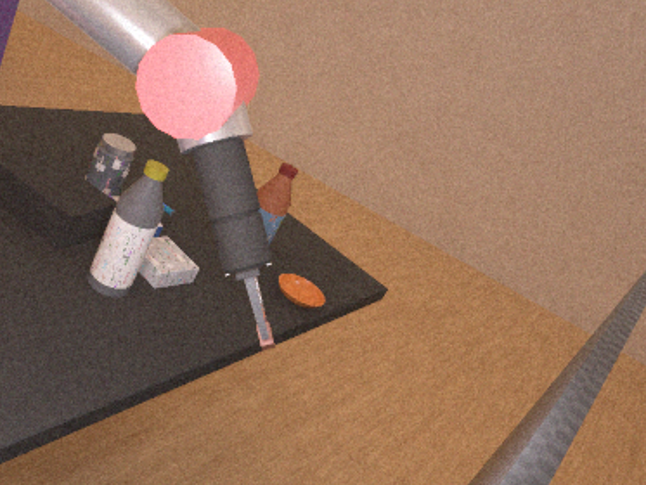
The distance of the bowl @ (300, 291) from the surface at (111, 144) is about 16.0 in.
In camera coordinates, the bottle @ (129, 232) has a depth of 33.1 in.
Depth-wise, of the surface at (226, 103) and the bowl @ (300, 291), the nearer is the surface at (226, 103).
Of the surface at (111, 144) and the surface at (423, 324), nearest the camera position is the surface at (111, 144).
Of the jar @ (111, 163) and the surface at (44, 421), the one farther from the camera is the jar @ (111, 163).
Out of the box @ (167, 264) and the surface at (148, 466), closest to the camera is the box @ (167, 264).
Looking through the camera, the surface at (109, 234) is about 33.5 in away.
